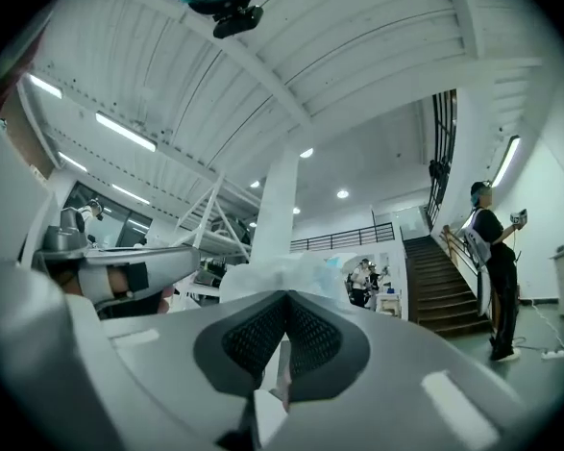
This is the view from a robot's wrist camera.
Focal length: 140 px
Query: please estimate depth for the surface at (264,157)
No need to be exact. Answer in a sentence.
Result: It's about 2.1m away.
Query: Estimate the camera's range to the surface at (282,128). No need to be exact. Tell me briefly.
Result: Roughly 1.7m.
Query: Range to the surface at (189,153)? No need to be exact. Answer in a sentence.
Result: It's roughly 2.2m from the lens.
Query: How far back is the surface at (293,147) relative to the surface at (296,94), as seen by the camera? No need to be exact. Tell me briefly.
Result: 0.4m farther.
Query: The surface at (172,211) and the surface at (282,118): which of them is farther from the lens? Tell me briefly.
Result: Looks like the surface at (172,211).
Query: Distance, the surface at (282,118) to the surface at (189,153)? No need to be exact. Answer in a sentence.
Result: My estimate is 1.8m.
